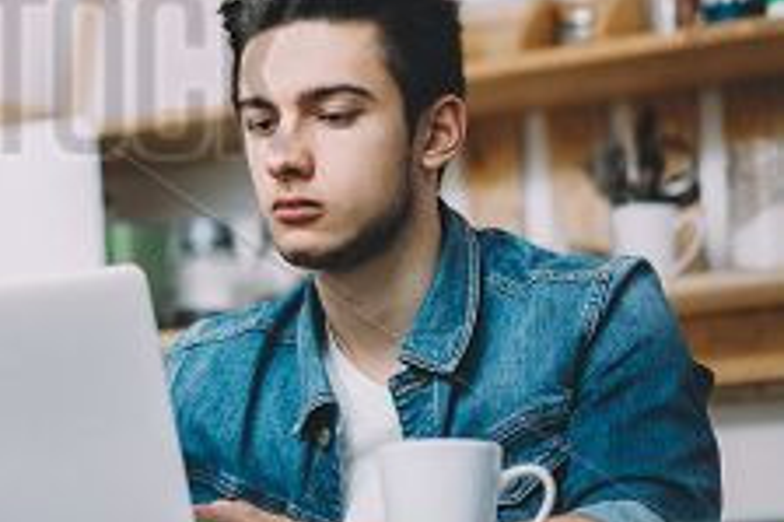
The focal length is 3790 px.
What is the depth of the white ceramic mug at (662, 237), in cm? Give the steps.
Edges: (611, 241), (703, 241)
Physical size ≈ 9.2 cm
Size in pixels = 703 − 611 = 92 px
Distance = focal length × physical size ÷ size in pixels = 3790 × 9.2 ÷ 92 = 379.0 cm
